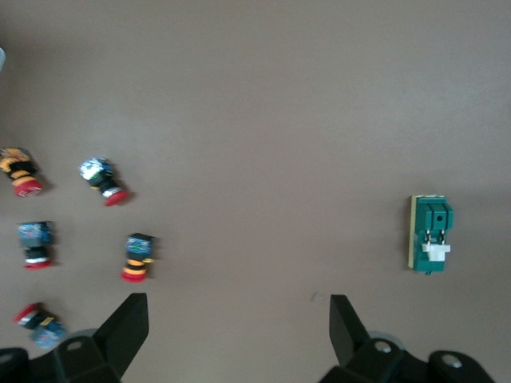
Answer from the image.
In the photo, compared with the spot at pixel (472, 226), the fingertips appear lower.
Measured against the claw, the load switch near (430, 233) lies right.
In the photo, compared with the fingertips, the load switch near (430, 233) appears higher.
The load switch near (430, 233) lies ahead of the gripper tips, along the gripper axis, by 31.3 centimeters.
